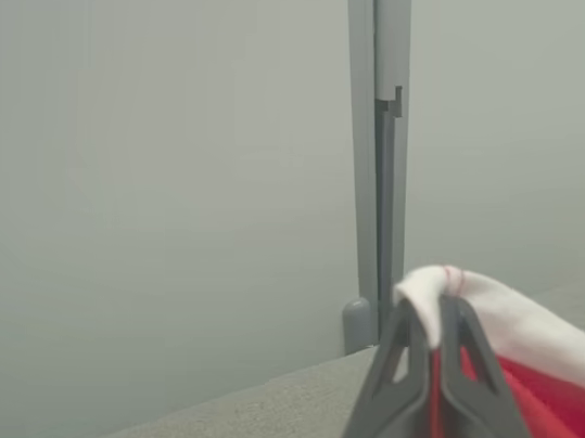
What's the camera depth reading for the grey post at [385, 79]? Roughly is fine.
From the lens, the grey post at [385, 79] is about 24 inches away.
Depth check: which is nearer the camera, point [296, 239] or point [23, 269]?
Comparing point [296, 239] with point [23, 269], the nearer to the camera is point [23, 269].
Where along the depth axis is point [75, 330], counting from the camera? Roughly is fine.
Point [75, 330] appears at a camera distance of 23 inches.
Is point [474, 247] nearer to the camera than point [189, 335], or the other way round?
Between point [189, 335] and point [474, 247], the one that comes first in depth is point [189, 335].
